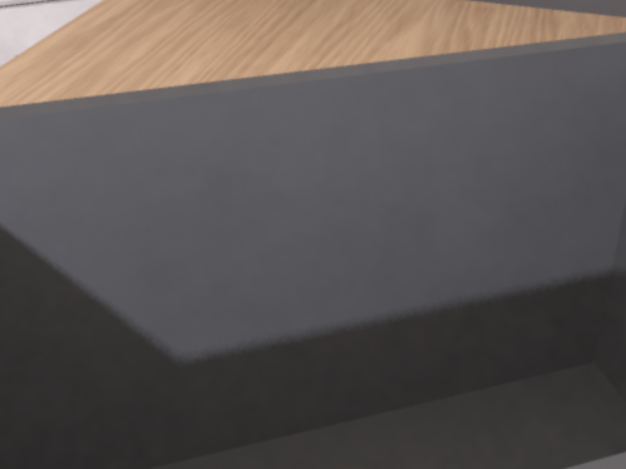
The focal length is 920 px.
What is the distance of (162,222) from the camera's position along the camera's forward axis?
42.9cm

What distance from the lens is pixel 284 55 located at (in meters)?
0.995

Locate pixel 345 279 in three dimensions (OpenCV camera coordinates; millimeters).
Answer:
(17, 23, 477)

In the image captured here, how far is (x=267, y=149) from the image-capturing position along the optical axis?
0.424 metres

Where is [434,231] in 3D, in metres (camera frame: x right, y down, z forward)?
(0.064, -0.002, 0.477)

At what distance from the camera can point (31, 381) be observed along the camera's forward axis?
45.7cm

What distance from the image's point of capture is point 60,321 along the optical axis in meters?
0.443

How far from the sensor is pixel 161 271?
44.3 cm

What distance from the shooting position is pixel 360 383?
521mm

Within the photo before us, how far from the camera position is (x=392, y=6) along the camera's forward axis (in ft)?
3.674

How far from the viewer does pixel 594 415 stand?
0.533 m
